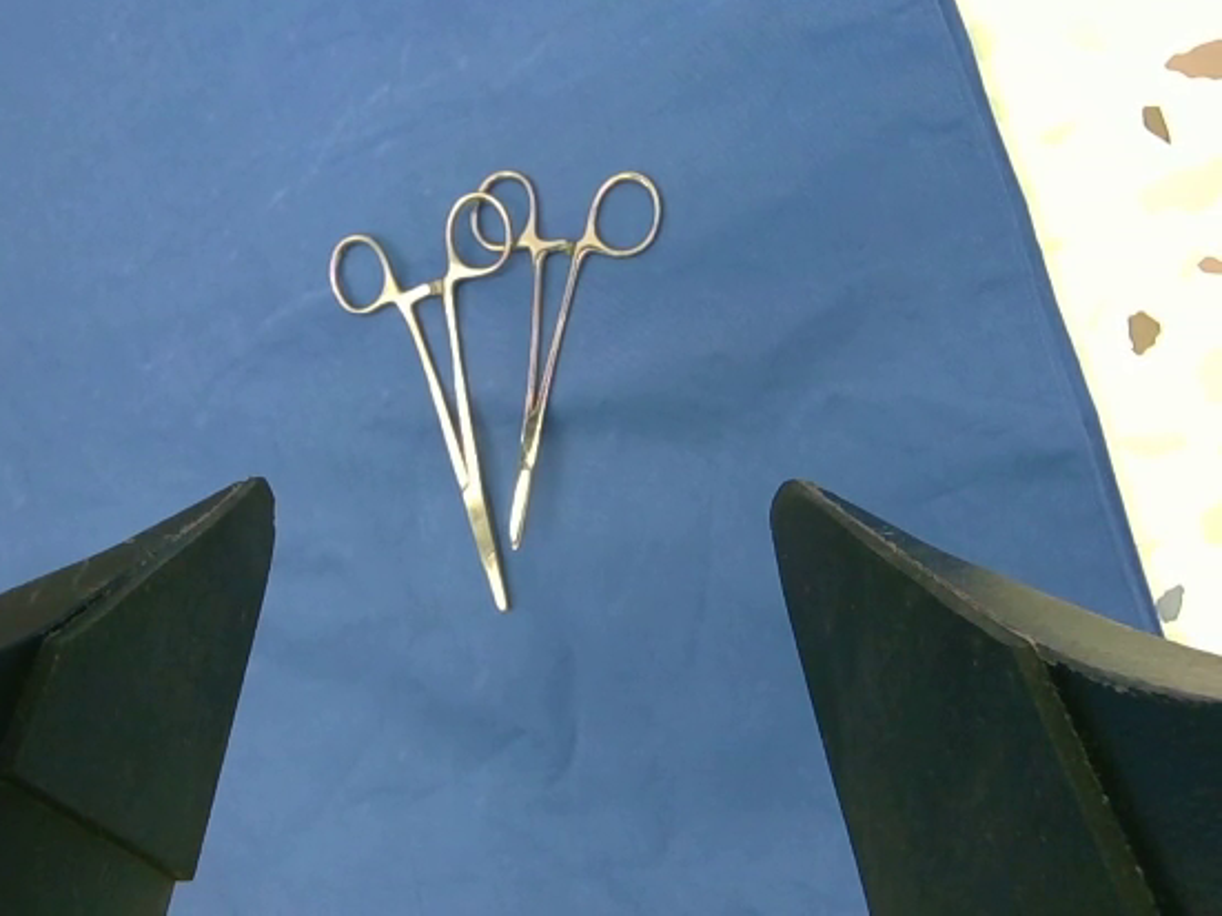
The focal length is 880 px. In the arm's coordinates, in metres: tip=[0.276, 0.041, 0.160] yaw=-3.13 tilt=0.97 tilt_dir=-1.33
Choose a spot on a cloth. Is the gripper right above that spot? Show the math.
Cloth: at (116, 85)
Going straight down, the gripper lands at: (657, 478)
Offset right in the image ≈ -0.215 m
Offset up in the image ≈ 0.155 m
Image right, in the arm's axes = (cos(yaw), sin(yaw)) = (cos(-3.13), sin(-3.13)) = (-1.000, -0.012)
Image up, in the arm's axes = (-sin(yaw), cos(yaw)) = (0.012, -1.000)
Move = offset right · image right + offset up · image up = -0.215 · (-1.000, -0.012) + 0.155 · (0.012, -1.000) = (0.217, -0.152) m
Target = tip + move = (0.276, 0.041) + (0.217, -0.152) = (0.493, -0.111) m
Distance to move = √(0.217² + (-0.152)²) = 0.265 m
Lined up (within 0.02 m)? 0.265 ≥ 0.02, so no
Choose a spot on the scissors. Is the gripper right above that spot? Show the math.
Scissors: at (395, 296)
Going straight down, the gripper lands at: (657, 478)
Offset right in the image ≈ -0.090 m
Offset up in the image ≈ 0.062 m
Image right, in the arm's axes = (cos(yaw), sin(yaw)) = (cos(-3.13), sin(-3.13)) = (-1.000, -0.012)
Image up, in the arm's axes = (-sin(yaw), cos(yaw)) = (0.012, -1.000)
Move = offset right · image right + offset up · image up = -0.090 · (-1.000, -0.012) + 0.062 · (0.012, -1.000) = (0.091, -0.061) m
Target = tip + move = (0.276, 0.041) + (0.091, -0.061) = (0.367, -0.020) m
Distance to move = √(0.091² + (-0.061)²) = 0.110 m
Lined up (within 0.02 m)? 0.110 ≥ 0.02, so no
